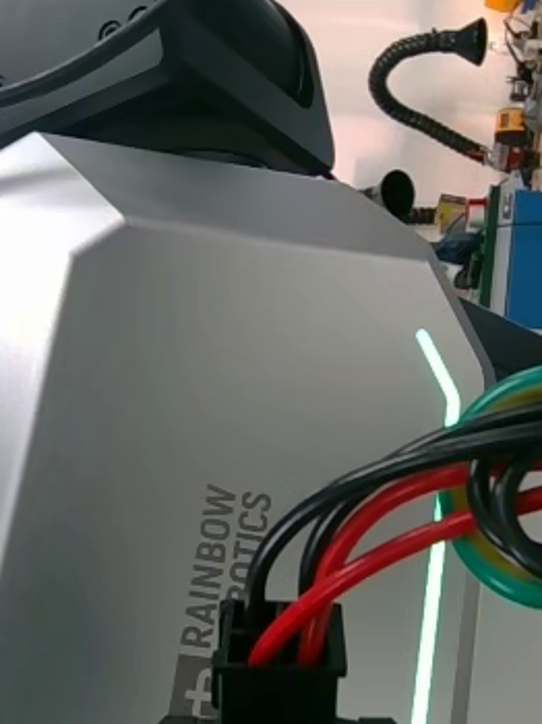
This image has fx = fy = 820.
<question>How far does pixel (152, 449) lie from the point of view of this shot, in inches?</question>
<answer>approx. 7.8 inches</answer>
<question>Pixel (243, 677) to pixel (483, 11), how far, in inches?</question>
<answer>approx. 149.0 inches</answer>
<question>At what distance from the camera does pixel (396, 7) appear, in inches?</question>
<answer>approx. 140.1 inches</answer>
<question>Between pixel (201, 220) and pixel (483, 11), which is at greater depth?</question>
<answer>pixel (483, 11)</answer>
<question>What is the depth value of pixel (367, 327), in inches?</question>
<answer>approx. 8.6 inches</answer>
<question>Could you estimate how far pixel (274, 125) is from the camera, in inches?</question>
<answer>approx. 11.2 inches</answer>
